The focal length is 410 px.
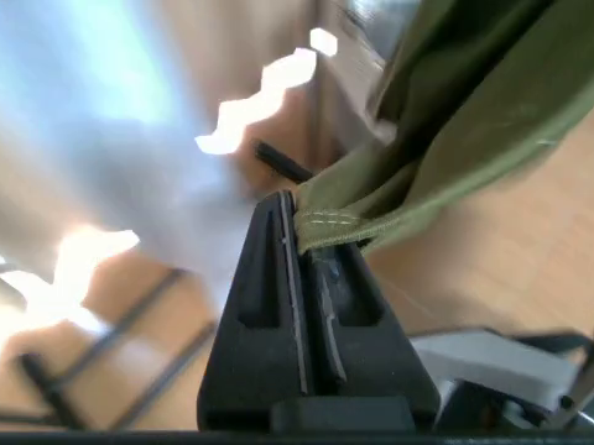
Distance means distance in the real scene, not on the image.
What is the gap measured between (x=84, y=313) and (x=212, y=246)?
325 millimetres

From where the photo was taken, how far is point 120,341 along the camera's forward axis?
0.853 m

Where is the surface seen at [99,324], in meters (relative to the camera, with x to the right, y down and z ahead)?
(-0.441, 0.228, 0.863)

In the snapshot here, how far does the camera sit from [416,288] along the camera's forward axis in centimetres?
91.5

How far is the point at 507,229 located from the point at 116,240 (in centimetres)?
92.4

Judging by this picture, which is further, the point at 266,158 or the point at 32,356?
the point at 266,158

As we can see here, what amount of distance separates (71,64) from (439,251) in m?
0.822

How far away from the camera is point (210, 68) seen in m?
0.828

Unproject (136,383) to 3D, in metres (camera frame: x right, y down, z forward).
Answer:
(-0.335, 0.337, 0.813)

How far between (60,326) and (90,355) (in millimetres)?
103

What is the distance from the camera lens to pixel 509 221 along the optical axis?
98.4 cm

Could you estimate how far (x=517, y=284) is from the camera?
90.6cm

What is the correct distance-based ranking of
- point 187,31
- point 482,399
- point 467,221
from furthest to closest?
point 467,221 → point 187,31 → point 482,399

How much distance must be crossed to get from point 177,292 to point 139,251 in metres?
0.153

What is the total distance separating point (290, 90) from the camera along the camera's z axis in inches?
42.61

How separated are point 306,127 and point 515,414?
0.821 metres

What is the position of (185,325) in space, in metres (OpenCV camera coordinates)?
(-0.253, 0.231, 0.886)

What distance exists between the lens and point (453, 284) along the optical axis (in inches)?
35.83

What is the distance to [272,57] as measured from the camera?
95.3 centimetres

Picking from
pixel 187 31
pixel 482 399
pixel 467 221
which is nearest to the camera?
pixel 482 399

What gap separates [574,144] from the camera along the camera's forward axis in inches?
43.17

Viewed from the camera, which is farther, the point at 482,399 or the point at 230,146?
the point at 230,146

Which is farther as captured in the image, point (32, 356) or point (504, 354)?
point (32, 356)
